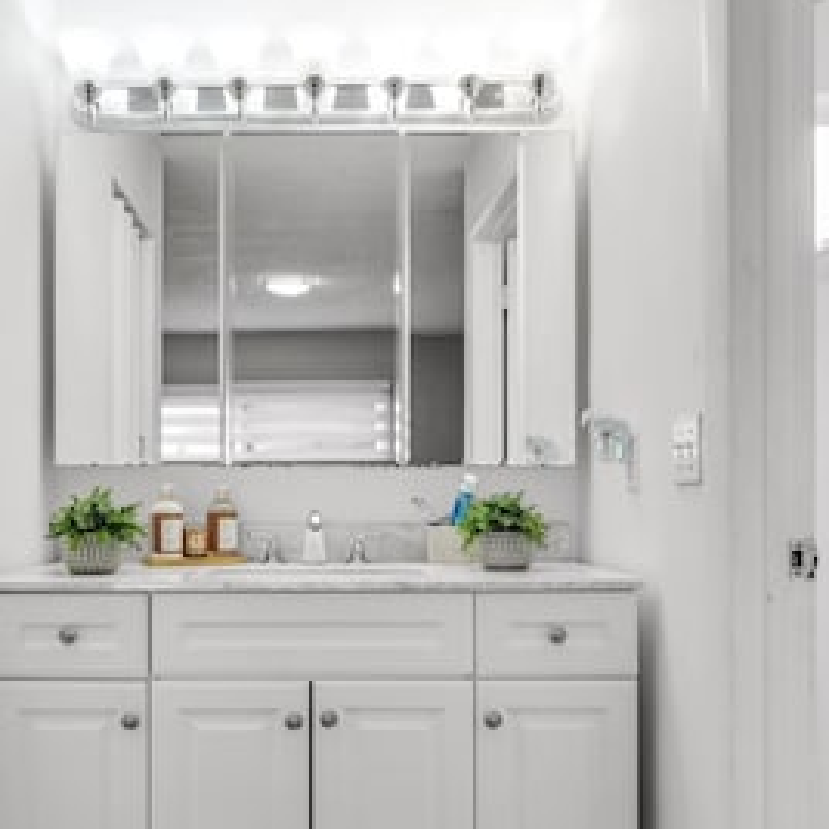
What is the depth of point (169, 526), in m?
2.773
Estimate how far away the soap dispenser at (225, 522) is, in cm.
281.2
